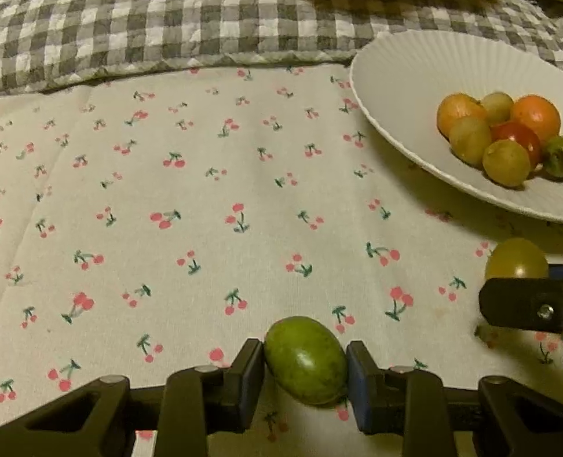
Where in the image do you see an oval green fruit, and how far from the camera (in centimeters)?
(307, 367), 13.8 centimeters

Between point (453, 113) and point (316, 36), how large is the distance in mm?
136

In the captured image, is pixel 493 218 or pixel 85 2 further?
pixel 85 2

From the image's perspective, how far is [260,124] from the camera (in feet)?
0.91

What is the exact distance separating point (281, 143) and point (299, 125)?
0.076ft

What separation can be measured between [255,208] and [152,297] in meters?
0.07

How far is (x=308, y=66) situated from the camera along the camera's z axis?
1.077 feet

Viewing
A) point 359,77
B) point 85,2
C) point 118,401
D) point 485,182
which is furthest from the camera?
point 85,2

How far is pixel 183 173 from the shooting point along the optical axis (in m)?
0.25

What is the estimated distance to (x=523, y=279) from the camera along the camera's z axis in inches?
4.98

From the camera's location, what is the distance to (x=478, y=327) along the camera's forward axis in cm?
18.0

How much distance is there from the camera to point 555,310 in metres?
0.11

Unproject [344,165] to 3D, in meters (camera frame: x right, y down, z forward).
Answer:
(0.037, -0.038, 0.252)

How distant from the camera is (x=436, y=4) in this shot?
34.4cm

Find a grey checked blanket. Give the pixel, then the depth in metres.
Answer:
(138, 11), 0.315 metres

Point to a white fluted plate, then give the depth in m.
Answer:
(404, 57), 0.289 m

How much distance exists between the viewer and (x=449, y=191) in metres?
0.24

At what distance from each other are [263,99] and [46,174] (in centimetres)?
15.8

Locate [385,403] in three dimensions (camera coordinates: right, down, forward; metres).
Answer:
(0.026, 0.043, 0.099)

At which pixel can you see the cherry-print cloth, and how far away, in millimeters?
(138, 219), 226 millimeters

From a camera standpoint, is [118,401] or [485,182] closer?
[118,401]
